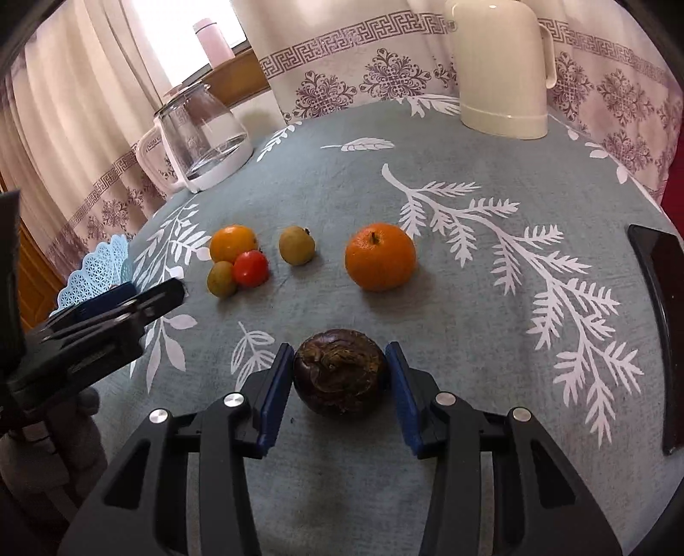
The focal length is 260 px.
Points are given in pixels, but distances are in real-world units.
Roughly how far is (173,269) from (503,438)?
321 millimetres

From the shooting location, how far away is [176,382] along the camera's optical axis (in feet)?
0.514

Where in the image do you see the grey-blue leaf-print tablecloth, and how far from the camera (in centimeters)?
(470, 300), 12.7 centimeters

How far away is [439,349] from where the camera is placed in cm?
11.8

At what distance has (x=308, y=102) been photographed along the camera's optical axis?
17.60 inches

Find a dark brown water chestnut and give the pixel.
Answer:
[341,371]

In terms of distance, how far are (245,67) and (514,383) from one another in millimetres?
696

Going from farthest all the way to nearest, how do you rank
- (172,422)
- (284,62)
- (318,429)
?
(284,62) > (318,429) > (172,422)

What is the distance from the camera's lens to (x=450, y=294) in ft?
0.440

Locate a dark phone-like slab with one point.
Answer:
(658, 334)

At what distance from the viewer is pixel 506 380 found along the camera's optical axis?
0.314 feet

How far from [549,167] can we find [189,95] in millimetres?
505

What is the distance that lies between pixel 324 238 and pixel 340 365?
0.118m

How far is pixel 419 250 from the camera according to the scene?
16.0 cm

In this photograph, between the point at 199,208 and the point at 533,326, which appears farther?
the point at 199,208

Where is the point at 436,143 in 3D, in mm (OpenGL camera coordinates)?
(105, 151, -245)

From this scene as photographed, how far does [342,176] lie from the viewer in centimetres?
25.0

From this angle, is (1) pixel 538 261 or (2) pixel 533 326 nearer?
(2) pixel 533 326

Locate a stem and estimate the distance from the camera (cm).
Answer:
[374, 238], 13.6 cm

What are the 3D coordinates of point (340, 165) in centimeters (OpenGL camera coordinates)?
(0.1, 12.7, -26.7)

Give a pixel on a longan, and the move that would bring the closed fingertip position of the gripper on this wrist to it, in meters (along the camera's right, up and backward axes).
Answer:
(221, 278), offset (-0.090, 0.039, -0.054)

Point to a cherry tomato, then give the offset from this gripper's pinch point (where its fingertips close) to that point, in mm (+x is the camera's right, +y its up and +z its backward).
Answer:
(251, 268), offset (-64, 46, -52)

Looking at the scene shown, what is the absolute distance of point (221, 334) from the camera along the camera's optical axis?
0.172 m
